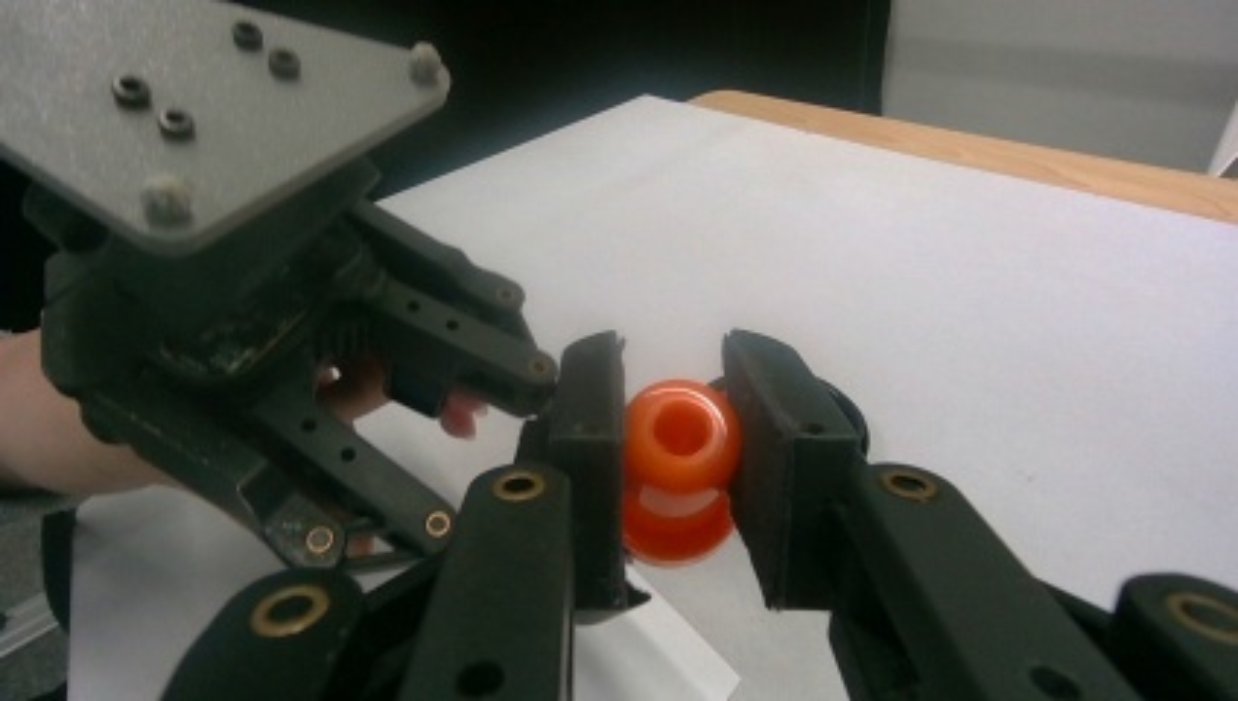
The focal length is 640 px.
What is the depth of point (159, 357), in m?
0.121
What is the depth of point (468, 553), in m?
0.059
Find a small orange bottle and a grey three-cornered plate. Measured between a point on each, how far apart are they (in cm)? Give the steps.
Small orange bottle: at (678, 468), depth ≈ 8.7 cm
Grey three-cornered plate: at (176, 100), depth ≈ 9.3 cm
Gap in the image plane ≈ 9.1 cm
Depth gap = 9.3 − 8.7 = 0.6 cm
Distance = √(gap in the image plane² + depth gap²) = √(9.1² + 0.6²) = 9.1 cm
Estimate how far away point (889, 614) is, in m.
0.064
